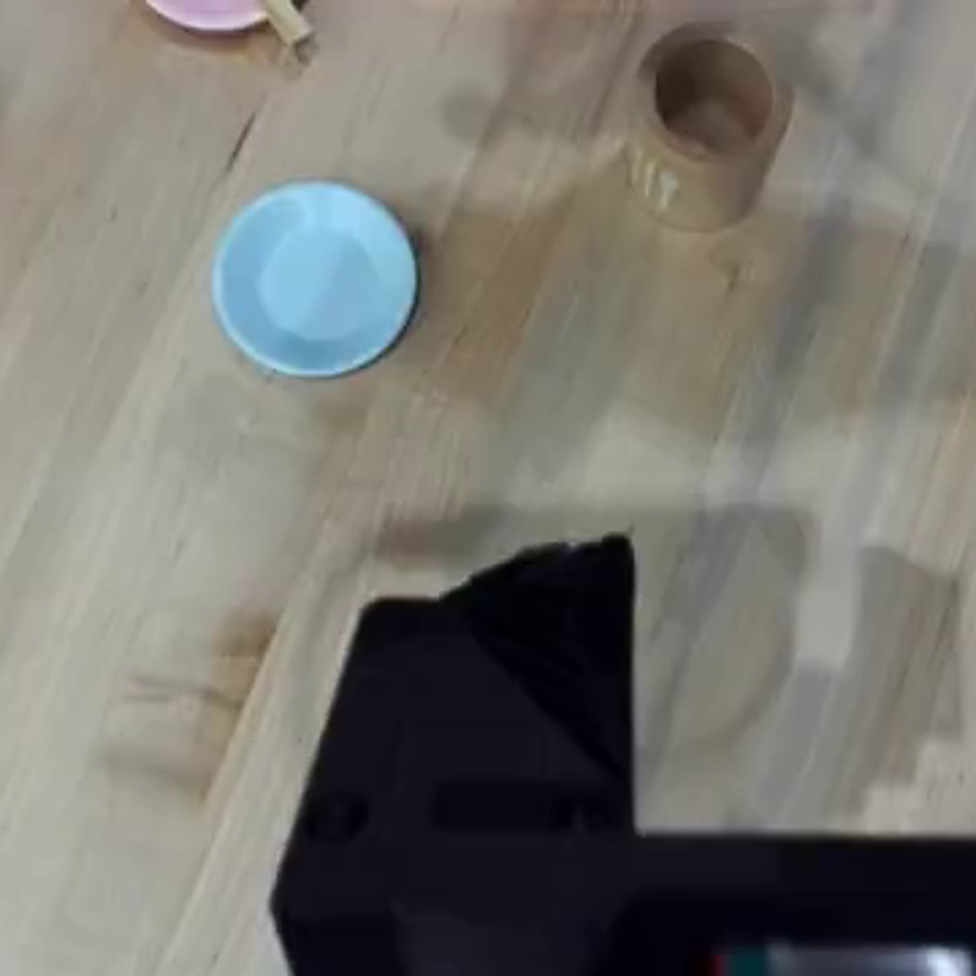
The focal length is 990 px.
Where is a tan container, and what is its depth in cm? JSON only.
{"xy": [714, 98], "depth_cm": 39.1}
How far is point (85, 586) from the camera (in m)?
0.382
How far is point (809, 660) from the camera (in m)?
0.397
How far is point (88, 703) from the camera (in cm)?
37.7
